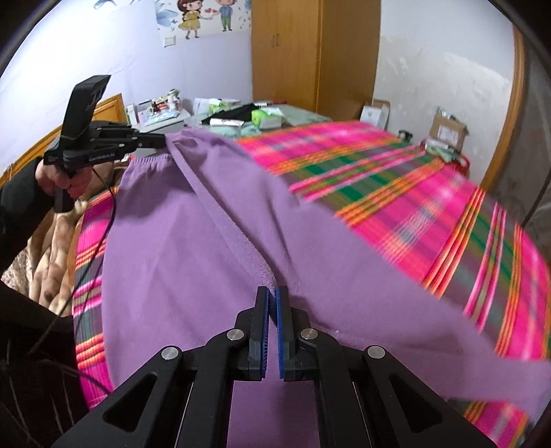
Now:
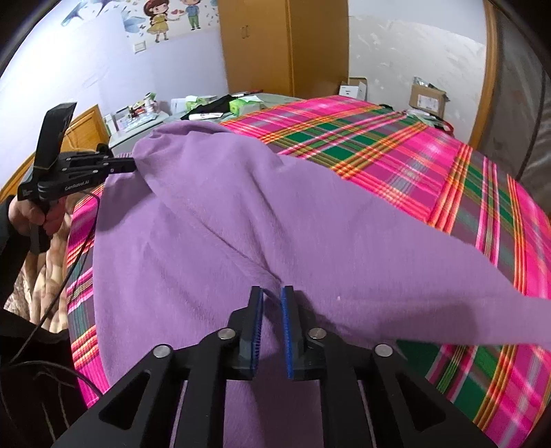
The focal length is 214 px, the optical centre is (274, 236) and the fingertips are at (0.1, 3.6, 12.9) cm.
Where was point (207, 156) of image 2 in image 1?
[228, 174]
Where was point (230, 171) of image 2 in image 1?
[248, 196]
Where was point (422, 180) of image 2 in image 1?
[428, 231]
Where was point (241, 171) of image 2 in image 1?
[259, 199]
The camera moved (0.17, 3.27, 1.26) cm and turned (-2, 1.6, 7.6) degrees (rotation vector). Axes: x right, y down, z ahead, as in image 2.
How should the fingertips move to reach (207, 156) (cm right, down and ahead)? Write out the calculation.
Match in image 1: (228, 174)
Lens distortion: too large to triangulate
Depth ≈ 23.2 cm
Right of the camera ≈ -8.0 cm
Down from the camera ≈ -9.5 cm
Offset = (right, down, depth) - fingertips = (-8.0, -9.5, 23.2) - (0.1, 3.6, 12.9) = (-8.1, -13.1, 10.3) cm
Is that point where the fingertips would close? no
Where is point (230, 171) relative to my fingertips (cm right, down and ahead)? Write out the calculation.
Match in image 1: (248, 196)
Lens distortion: too large to triangulate
Depth ≈ 19.7 cm
Right of the camera ≈ -4.3 cm
Down from the camera ≈ -6.3 cm
Offset = (right, down, depth) - fingertips = (-4.3, -6.3, 19.7) - (0.1, 3.6, 12.9) = (-4.4, -9.9, 6.8) cm
Is that point where the fingertips would close? no
